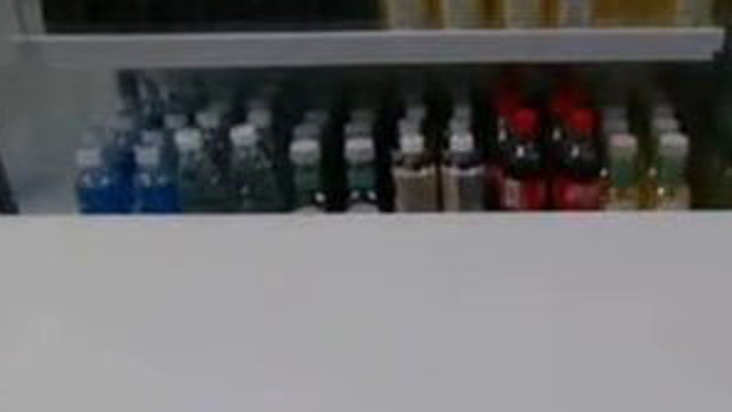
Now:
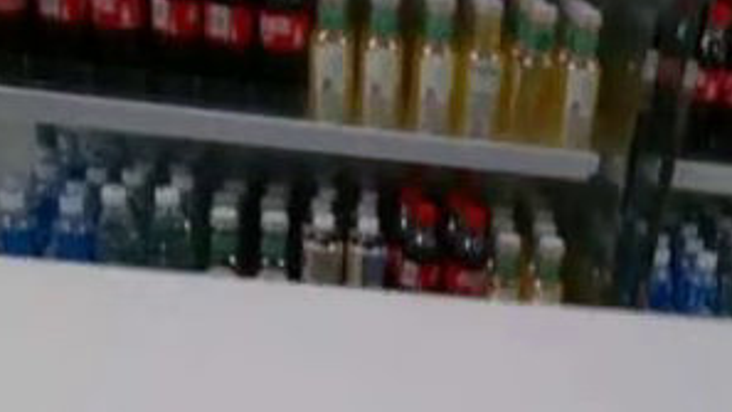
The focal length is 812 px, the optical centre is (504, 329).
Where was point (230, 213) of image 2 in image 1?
[311, 145]
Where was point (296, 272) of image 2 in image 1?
[388, 204]
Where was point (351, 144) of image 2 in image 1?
[433, 50]
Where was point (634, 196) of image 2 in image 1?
out of view
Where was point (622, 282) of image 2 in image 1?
out of view
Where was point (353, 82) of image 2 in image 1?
out of view
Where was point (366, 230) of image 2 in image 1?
[459, 149]
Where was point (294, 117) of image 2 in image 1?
[366, 27]
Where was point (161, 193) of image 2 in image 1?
[237, 132]
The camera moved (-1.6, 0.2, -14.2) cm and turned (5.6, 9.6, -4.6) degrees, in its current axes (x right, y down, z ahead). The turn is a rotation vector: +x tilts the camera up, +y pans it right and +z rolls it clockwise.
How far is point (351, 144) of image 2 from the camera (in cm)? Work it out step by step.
Match in image 1: (433, 50)
Lens distortion: small
With the camera's turn undone = (433, 50) rotated by (-5.6, -9.6, 4.6) degrees = (316, 120)
Shift in x = 316 - 351 = -35 px
Pixels from centre = 316 - 504 = -188 px
Depth = (focal length * move right - pixels from centre * move ahead) / shift = (812 * (-1.6) - (-188) * (-14.2)) / (-35) = (-1299.2 - 2669.6) / (-35) = -3968.8 / (-35) = 113.4 cm
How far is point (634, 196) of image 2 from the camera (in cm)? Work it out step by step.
Match in image 1: out of view, so can't triangulate
Depth by eye ~ 115.8 cm
